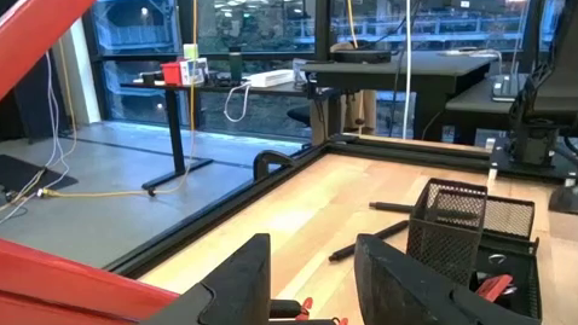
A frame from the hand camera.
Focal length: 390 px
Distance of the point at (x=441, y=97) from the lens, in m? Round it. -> 0.99 meters
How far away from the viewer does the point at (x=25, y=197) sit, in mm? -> 2714 millimeters
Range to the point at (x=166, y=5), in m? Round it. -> 3.81 meters
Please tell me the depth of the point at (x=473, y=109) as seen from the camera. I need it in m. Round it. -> 0.90 meters
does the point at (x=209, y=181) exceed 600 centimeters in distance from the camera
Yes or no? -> No
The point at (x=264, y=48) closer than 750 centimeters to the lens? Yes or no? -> Yes
